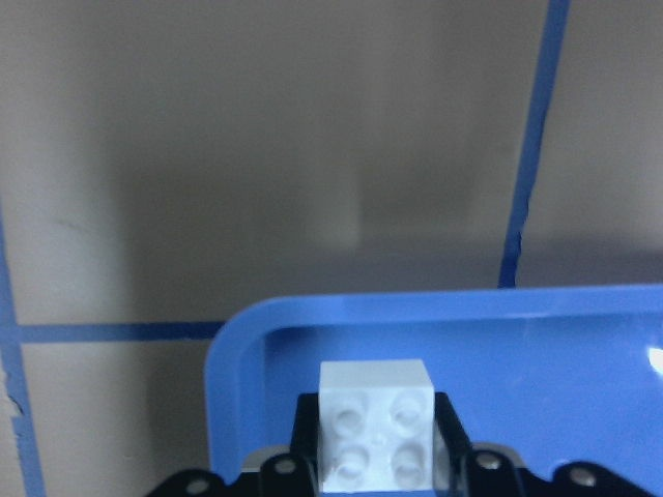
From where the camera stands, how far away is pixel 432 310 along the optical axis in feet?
0.684

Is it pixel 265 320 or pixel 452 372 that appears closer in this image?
pixel 265 320

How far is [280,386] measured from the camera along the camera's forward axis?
9.70 inches

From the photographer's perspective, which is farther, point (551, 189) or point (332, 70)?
point (551, 189)

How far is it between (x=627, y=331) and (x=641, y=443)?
81mm

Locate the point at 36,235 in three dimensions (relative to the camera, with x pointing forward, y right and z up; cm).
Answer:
(21.2, -13.2, 0.7)

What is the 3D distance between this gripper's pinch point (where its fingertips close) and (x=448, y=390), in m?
0.111

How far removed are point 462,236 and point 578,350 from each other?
0.096 meters

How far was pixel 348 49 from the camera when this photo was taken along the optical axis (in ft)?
0.667

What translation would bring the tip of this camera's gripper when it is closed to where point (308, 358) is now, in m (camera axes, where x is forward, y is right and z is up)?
(0.083, -0.026, 0.003)

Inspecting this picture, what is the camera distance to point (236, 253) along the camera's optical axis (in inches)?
8.84

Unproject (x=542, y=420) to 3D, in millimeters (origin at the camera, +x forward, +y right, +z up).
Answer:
(272, 118, -97)

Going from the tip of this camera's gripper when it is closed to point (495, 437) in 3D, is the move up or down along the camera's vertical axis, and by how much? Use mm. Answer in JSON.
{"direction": "down", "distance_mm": 49}

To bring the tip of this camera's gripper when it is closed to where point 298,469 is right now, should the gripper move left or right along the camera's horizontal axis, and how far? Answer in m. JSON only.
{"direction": "left", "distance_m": 0.021}

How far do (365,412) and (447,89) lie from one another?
0.146 m

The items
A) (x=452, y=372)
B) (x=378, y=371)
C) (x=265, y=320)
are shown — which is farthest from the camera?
(x=452, y=372)

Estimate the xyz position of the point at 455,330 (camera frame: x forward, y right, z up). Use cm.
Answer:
(24.7, 6.2, -4.1)

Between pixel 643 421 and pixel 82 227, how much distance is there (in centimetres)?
32.1

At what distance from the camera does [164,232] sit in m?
0.218

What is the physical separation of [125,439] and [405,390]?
0.179 meters

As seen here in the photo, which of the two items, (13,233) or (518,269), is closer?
(13,233)

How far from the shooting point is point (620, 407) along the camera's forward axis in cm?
27.5

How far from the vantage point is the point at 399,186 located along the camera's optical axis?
0.223 meters

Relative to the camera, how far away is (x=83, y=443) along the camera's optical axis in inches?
9.70

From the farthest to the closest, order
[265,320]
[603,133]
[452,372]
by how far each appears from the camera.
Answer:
[452,372], [603,133], [265,320]

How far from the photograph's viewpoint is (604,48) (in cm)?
21.4

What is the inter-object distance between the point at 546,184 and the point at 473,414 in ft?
0.425
